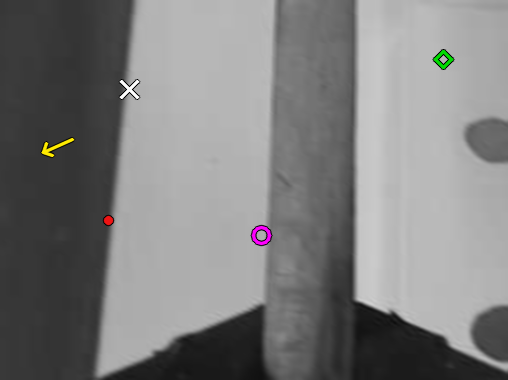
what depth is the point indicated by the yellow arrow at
about 357 millimetres

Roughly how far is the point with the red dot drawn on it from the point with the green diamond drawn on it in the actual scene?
about 113 millimetres

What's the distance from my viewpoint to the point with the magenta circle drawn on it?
about 342 millimetres

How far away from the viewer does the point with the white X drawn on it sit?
about 367 millimetres

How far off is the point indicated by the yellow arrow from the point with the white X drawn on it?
about 34 millimetres

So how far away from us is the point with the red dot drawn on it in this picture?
about 346 millimetres

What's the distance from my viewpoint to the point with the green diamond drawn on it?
about 354 millimetres

